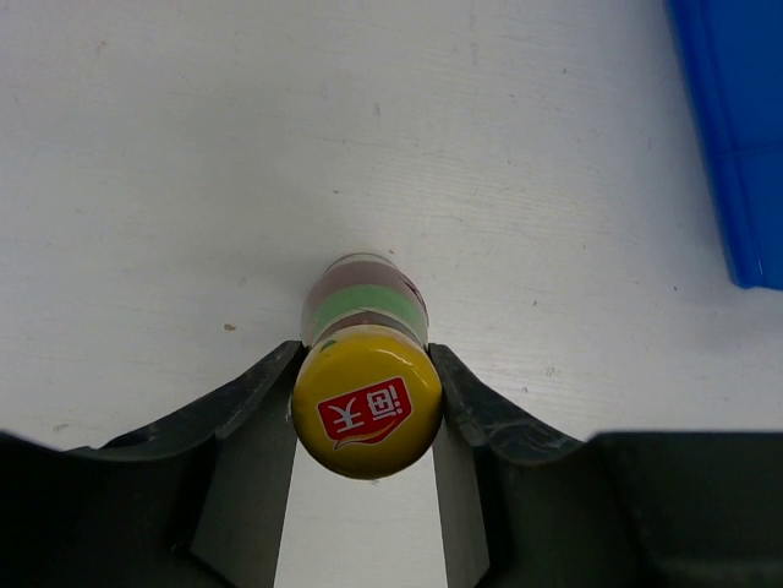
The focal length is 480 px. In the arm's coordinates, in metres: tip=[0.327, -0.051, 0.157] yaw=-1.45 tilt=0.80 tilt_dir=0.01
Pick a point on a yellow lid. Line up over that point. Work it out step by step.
Yellow lid: pixel (367, 407)
Where the gripper would land: (364, 352)
Offset right in the image ≈ -0.001 m
Offset up in the image ≈ -0.004 m
Image right, in the arm's axes = (cos(yaw), sin(yaw)) = (cos(-1.45), sin(-1.45)) = (0.121, -0.993)
Image up, in the arm's axes = (-sin(yaw), cos(yaw)) = (0.993, 0.121)
Move = offset right × image right + offset up × image up = -0.001 × (0.121, -0.993) + (-0.004) × (0.993, 0.121) = (-0.004, 0.001) m
Goal = tip + move = (0.327, -0.051) + (-0.004, 0.001) = (0.323, -0.050) m
Distance to move = √((-0.004)² + 0.001²) = 0.004 m
Already lined up (within 0.02 m)? 0.004 < 0.02, so yes
